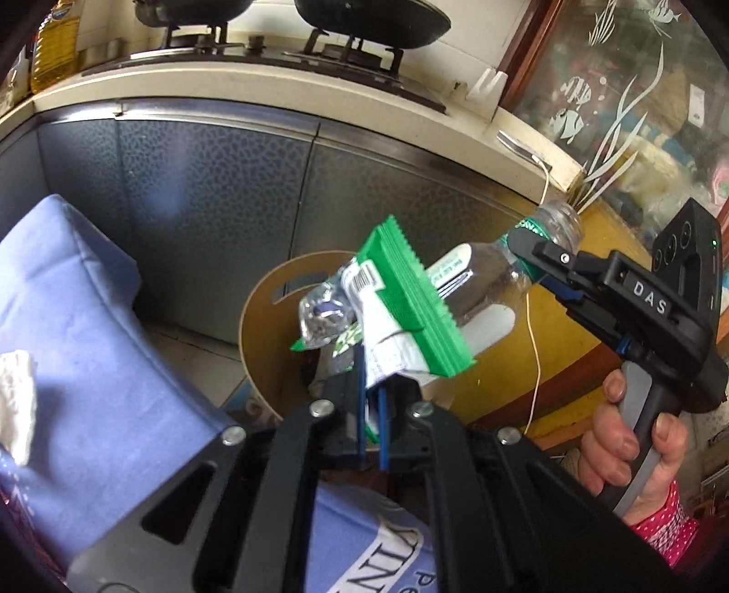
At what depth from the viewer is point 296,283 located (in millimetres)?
323

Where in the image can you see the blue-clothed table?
[91,365]

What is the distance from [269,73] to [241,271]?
0.373 metres

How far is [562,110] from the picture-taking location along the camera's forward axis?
1.218ft

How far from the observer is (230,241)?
0.461m

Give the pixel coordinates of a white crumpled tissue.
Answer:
[16,402]

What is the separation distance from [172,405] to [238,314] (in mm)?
546

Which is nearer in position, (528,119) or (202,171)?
(202,171)

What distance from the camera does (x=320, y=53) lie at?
0.418 meters

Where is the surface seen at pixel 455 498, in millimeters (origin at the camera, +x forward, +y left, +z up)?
(47, -19, -46)

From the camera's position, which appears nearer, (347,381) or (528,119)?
(347,381)

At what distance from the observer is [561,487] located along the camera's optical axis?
4.3 centimetres

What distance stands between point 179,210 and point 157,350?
0.374 metres

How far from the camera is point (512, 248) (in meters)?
0.158

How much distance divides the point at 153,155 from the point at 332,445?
50.4 centimetres

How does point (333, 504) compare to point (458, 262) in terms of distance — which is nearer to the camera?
point (333, 504)

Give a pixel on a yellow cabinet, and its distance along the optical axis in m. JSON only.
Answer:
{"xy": [501, 388], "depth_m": 0.420}

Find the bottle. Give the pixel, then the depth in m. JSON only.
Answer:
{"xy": [483, 278], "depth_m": 0.163}

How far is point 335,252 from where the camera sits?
0.308m

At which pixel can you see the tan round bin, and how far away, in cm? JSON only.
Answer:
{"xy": [260, 329], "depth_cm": 25.6}

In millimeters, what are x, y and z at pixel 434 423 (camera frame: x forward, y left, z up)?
(75, -20, -40)

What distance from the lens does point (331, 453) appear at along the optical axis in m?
0.069
